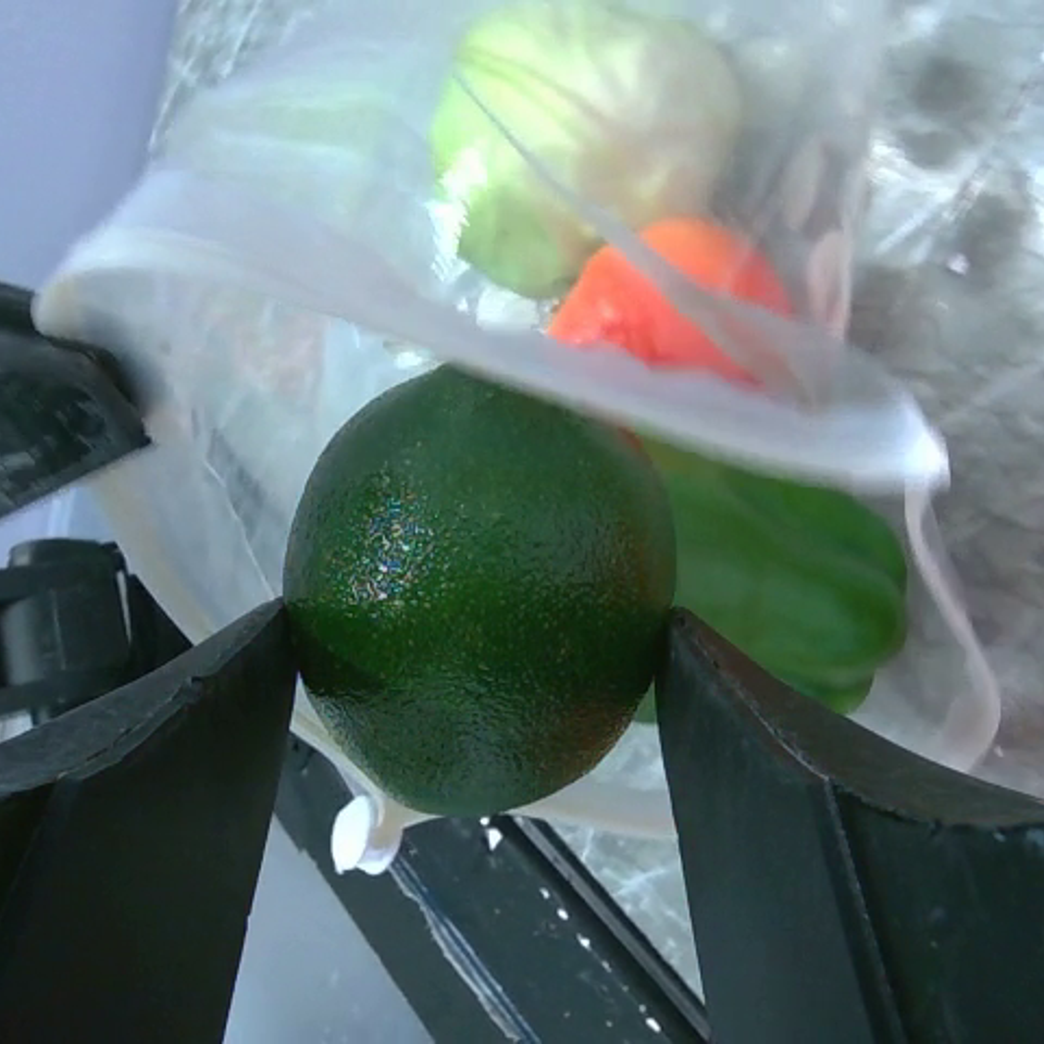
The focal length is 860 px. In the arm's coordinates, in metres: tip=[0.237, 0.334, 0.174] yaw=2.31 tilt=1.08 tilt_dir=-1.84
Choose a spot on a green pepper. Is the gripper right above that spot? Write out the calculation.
Green pepper: at (814, 614)
Spot straight below the gripper: (473, 623)
Error right in the image ≈ 0.004 m
Error up in the image ≈ -0.010 m
Image right, in the arm's axes = (cos(yaw), sin(yaw)) = (cos(2.31), sin(2.31)) = (-0.674, 0.739)
Image up, in the arm's axes = (-sin(yaw), cos(yaw)) = (-0.739, -0.674)
Move = error right * image right + error up * image up = 0.004 * (-0.674, 0.739) + (-0.010) * (-0.739, -0.674) = (0.005, 0.010) m
Goal = tip + move = (0.237, 0.334) + (0.005, 0.010) = (0.242, 0.344) m
Length of the move = sqrt(0.005^2 + 0.010^2) = 0.011 m
Lined up (within 0.02 m)? 0.011 < 0.02, so yes
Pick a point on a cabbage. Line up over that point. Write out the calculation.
Cabbage: at (581, 114)
Spot straight below the gripper: (473, 623)
Error right in the image ≈ -0.043 m (measured in the arm's xy plane; from this camera angle, the point appears right of the landing spot)
Error up in the image ≈ 0.125 m
Image right, in the arm's axes = (cos(yaw), sin(yaw)) = (cos(2.31), sin(2.31)) = (-0.674, 0.739)
Image up, in the arm's axes = (-sin(yaw), cos(yaw)) = (-0.739, -0.674)
Move = error right * image right + error up * image up = -0.043 * (-0.674, 0.739) + 0.125 * (-0.739, -0.674) = (-0.063, -0.116) m
Goal = tip + move = (0.237, 0.334) + (-0.063, -0.116) = (0.174, 0.218) m
Length of the move = sqrt((-0.063)^2 + (-0.116)^2) = 0.132 m
Already lined up (within 0.02 m)? 0.132 >= 0.02, so no
